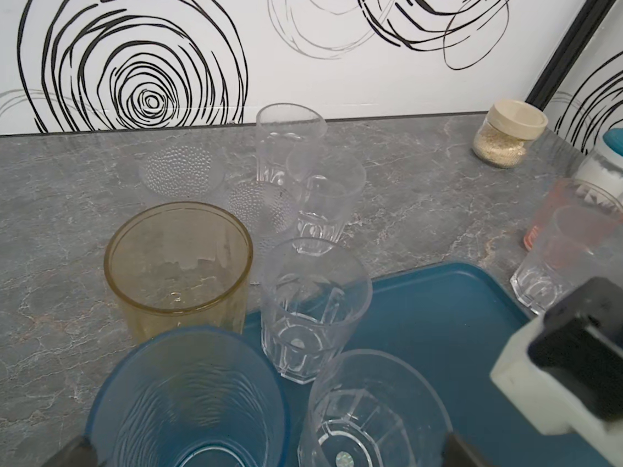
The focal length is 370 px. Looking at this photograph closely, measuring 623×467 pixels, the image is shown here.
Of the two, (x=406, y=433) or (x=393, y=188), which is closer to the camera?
(x=406, y=433)

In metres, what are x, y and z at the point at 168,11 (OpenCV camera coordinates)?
(-0.196, -0.281, 0.487)

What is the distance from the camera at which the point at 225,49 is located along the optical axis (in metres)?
0.546

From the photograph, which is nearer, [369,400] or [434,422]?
[434,422]

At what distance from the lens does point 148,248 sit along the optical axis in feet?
0.739

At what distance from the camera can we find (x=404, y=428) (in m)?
0.255

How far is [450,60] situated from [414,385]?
0.625 metres

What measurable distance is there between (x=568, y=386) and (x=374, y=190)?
406mm

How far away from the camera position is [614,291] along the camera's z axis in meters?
0.138

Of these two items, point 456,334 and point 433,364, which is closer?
point 433,364

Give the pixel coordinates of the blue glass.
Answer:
(188, 437)

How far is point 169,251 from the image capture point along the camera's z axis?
239 millimetres

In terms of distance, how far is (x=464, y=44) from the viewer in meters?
0.692

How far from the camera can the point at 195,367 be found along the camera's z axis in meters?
0.188

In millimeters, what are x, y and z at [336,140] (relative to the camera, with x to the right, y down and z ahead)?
(35, -136, 597)

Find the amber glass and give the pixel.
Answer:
[177,267]

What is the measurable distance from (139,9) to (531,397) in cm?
56.2

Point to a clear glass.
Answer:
[371, 432]

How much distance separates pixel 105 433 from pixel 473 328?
1.150 ft

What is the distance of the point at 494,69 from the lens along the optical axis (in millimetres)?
752
